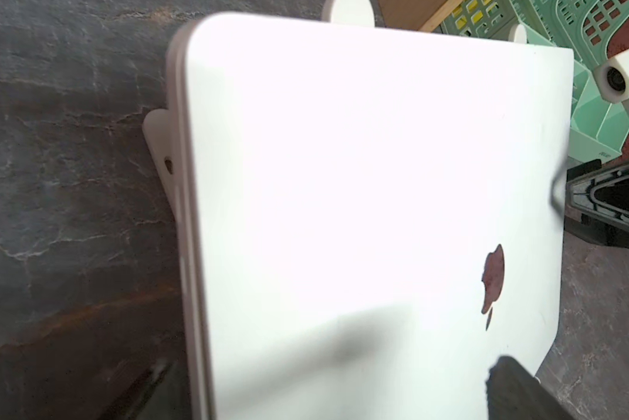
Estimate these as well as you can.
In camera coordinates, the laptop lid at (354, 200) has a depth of ten centimetres.
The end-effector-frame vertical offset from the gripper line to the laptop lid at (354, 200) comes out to three centimetres up.
